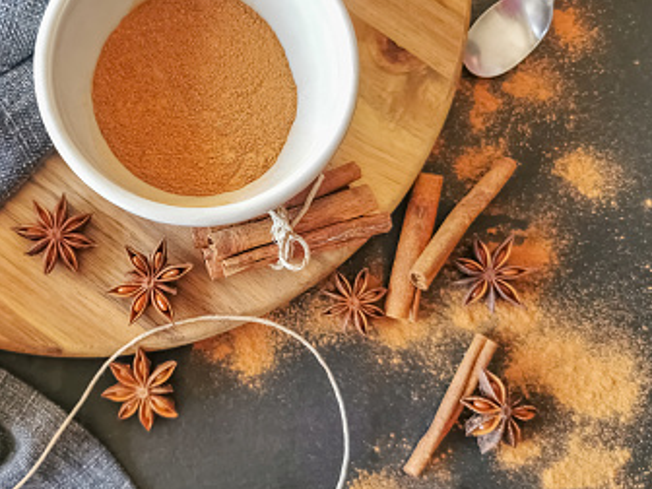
How long does the cinnamon stick at (309, 237) measure from end to end?
approximately 2.7 inches

How long is the bundle of cinnamon sticks at (313, 228) at its longest point?
approximately 2.6 inches

Need depth of the bundle of cinnamon sticks at (313, 228) from the camera.
approximately 14.9 inches

